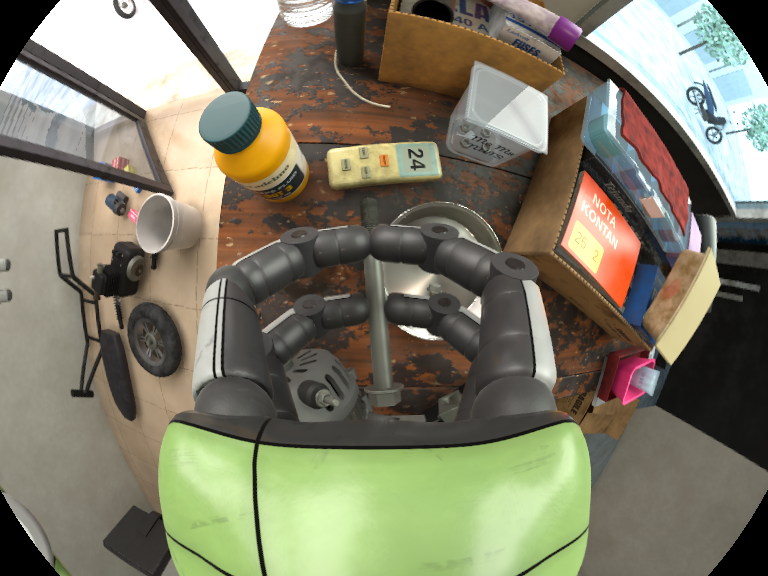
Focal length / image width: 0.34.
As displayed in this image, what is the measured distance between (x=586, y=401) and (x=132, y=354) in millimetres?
2572

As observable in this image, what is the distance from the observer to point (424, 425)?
0.04 m

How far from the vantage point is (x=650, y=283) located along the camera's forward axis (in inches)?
9.58

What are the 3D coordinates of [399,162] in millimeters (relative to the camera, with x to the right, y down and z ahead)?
(18, -142, 273)

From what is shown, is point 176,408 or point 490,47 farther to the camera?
point 176,408

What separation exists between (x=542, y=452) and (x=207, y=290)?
0.09 m

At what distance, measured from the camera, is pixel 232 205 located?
0.28 metres

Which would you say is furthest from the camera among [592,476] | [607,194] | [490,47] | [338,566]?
[592,476]

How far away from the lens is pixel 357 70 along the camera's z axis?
10.55 inches

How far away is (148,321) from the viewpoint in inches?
35.62

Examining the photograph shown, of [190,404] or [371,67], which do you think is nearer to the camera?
[371,67]

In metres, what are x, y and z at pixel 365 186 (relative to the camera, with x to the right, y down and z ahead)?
(-0.022, -0.119, 0.292)

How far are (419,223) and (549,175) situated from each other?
0.19 m

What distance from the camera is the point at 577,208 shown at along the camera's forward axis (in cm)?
22.2

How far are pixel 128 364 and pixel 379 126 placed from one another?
5.903 ft

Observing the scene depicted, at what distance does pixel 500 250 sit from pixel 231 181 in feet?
1.11

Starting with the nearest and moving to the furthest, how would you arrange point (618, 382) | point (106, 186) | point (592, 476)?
point (618, 382), point (106, 186), point (592, 476)

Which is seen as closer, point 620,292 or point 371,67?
point 620,292

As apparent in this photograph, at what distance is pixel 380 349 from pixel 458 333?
38 millimetres

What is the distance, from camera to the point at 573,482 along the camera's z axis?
0.02 meters

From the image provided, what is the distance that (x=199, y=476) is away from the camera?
23mm

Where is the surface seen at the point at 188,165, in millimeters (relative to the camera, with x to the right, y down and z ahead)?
(-933, -584, 905)

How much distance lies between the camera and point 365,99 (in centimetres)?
27.3
